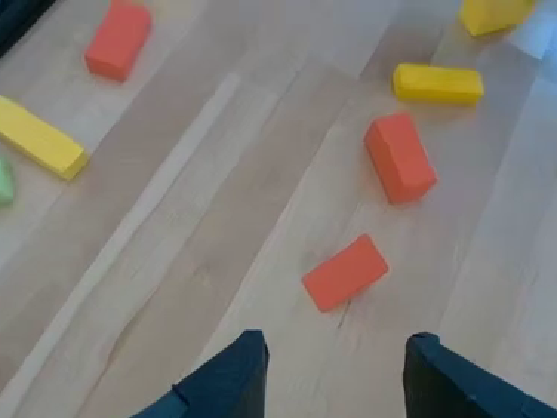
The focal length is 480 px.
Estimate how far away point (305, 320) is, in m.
0.335
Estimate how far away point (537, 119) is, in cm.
43.2
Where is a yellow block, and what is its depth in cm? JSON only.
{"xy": [17, 126], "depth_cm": 32.8}
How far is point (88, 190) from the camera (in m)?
0.337
